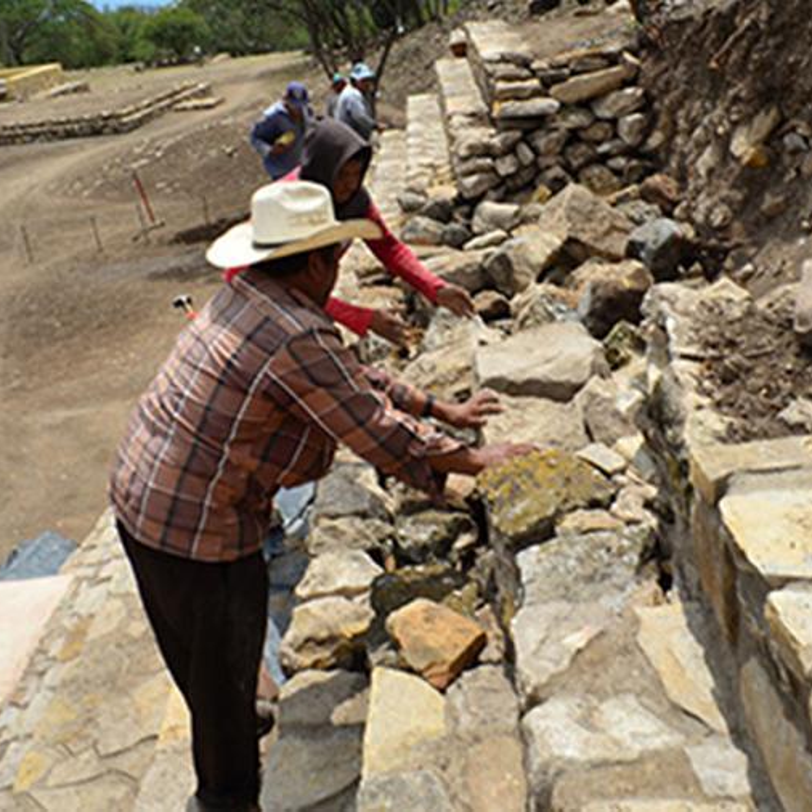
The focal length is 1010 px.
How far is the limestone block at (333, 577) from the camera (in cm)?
387.8
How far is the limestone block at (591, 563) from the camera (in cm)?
301.4
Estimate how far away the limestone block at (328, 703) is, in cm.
340.2
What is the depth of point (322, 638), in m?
3.559
